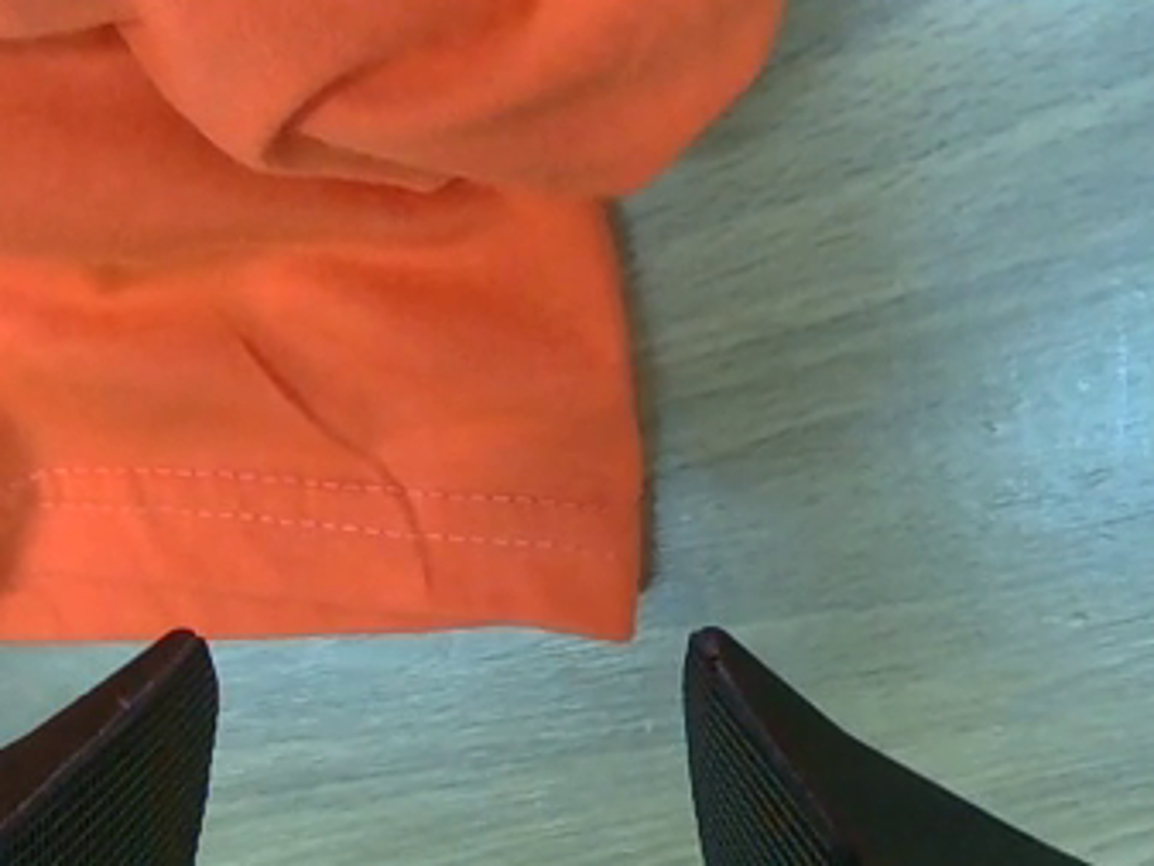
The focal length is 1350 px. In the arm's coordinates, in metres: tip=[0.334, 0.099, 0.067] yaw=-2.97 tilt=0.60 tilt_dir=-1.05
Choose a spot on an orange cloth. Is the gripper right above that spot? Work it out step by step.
Orange cloth: at (94, 83)
Spot straight below the gripper: (532, 514)
Gap right in the picture ≈ -0.048 m
Gap up in the picture ≈ 0.061 m
Picture right, in the arm's axes = (cos(yaw), sin(yaw)) = (cos(-2.97), sin(-2.97)) = (-0.985, -0.171)
Picture up, in the arm's axes = (-sin(yaw), cos(yaw)) = (0.171, -0.985)
Move = gap right · picture right + gap up · picture up = -0.048 · (-0.985, -0.171) + 0.061 · (0.171, -0.985) = (0.058, -0.052) m
Goal = tip + move = (0.334, 0.099) + (0.058, -0.052) = (0.392, 0.047) m
Distance to move = √(0.058² + (-0.052)²) = 0.078 m
Lined up (within 0.02 m)? 0.078 ≥ 0.02, so no
